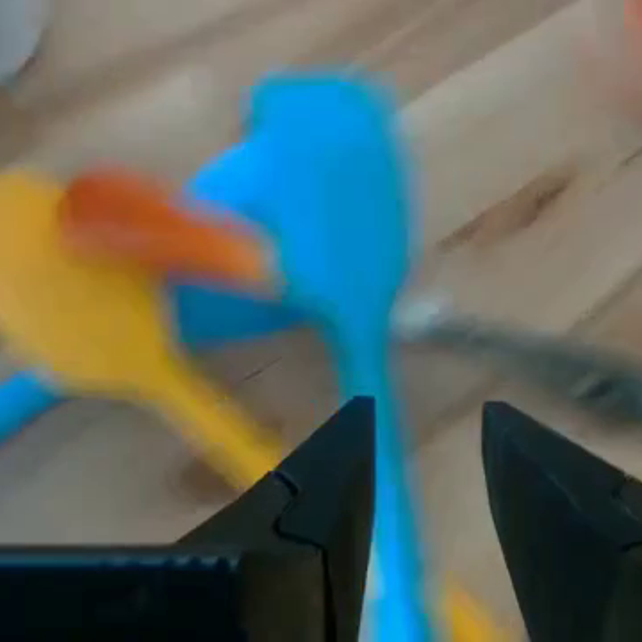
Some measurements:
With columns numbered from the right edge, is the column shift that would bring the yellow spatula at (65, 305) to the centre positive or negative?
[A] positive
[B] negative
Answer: B
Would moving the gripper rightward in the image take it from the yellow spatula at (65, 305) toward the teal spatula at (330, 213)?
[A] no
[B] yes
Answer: B
